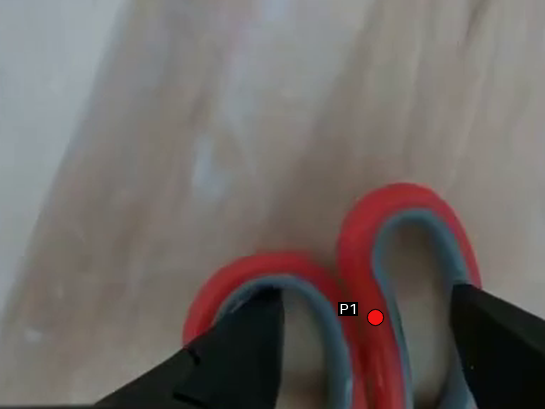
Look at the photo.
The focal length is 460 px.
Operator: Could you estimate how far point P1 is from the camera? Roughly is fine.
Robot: About 11cm.
